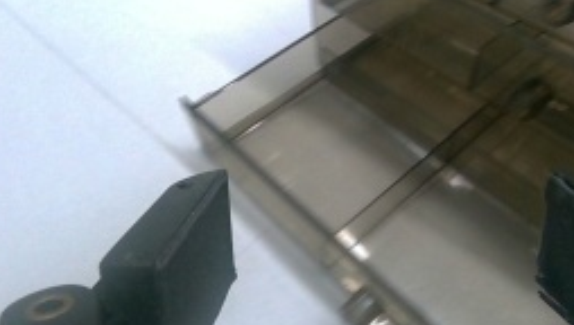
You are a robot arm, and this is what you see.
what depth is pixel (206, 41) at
26.3 cm
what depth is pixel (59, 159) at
22.1 cm
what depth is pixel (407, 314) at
12.8 cm
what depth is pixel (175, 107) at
23.4 cm
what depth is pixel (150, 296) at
6.9 cm
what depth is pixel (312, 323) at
16.1 cm
